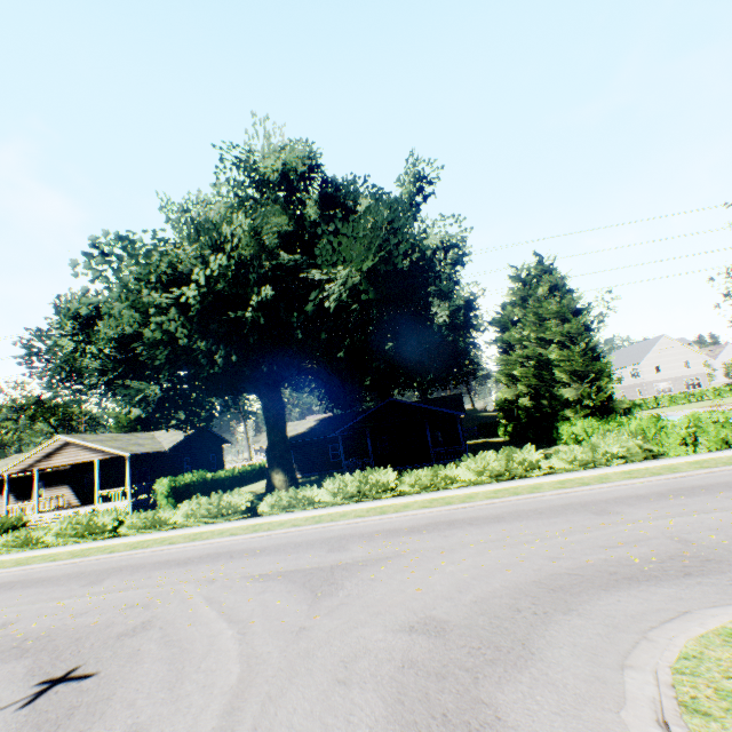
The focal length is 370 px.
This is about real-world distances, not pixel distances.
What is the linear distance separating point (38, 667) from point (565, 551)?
1091 cm

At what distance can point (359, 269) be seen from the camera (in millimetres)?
17172

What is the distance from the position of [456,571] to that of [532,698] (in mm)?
3963

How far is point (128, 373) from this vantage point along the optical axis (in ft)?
68.6

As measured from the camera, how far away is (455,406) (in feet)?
115

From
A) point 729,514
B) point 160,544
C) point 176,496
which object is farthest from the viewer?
point 176,496

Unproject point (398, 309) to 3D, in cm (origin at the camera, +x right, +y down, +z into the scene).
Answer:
(187, -325, 2098)

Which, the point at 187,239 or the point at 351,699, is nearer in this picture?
the point at 351,699

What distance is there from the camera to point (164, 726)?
4809 millimetres

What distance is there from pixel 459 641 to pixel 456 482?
12368 millimetres

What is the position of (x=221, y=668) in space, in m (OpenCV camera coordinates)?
(-2.34, 4.89, 5.92)

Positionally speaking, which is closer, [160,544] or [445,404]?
[160,544]

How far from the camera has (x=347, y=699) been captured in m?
4.79

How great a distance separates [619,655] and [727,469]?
13165 mm

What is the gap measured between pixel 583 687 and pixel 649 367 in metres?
78.3

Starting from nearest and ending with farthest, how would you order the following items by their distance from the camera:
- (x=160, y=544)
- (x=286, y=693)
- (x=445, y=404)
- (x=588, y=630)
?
(x=286, y=693)
(x=588, y=630)
(x=160, y=544)
(x=445, y=404)

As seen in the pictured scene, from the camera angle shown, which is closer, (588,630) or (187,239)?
(588,630)

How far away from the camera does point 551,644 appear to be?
5.23m

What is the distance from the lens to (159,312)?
63.5 ft

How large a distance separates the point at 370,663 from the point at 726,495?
1152 centimetres

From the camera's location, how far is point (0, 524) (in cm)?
2562

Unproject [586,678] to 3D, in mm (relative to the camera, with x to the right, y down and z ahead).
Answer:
(2702, 3839, 4492)

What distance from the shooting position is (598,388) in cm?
2819
